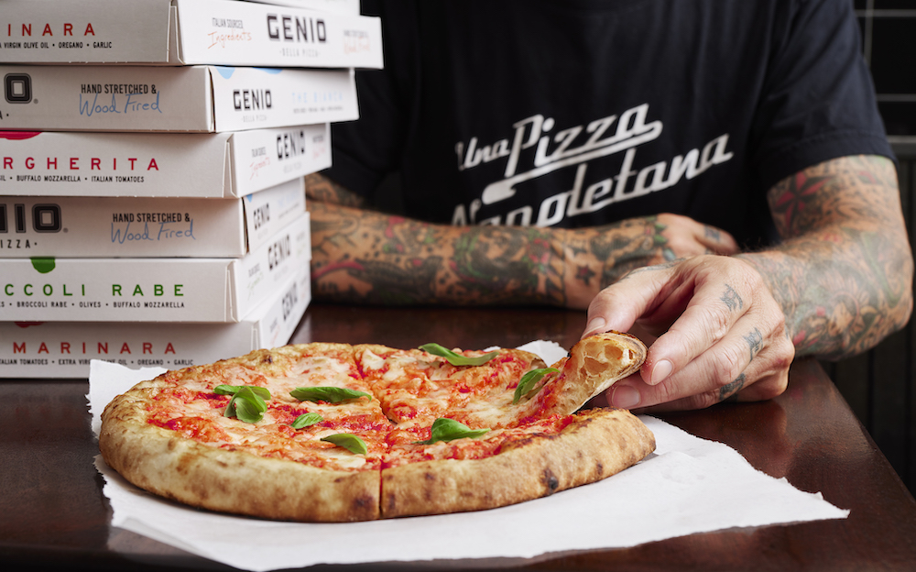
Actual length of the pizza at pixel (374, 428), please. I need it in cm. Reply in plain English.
I'd guess 28.0 centimeters.
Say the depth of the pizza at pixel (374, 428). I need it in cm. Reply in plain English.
55.9 centimeters from the camera.
